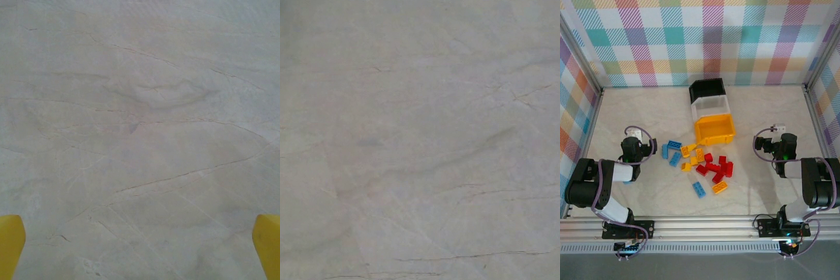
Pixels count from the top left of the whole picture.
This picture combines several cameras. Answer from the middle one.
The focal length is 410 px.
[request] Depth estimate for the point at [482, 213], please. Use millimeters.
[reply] Roughly 178 mm
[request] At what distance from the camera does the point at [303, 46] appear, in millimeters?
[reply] Roughly 281 mm
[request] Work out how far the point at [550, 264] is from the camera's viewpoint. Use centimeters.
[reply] Roughly 16 cm
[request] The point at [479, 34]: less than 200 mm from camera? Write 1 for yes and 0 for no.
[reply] 0
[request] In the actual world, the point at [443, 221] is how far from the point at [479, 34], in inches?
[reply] Roughly 5 in
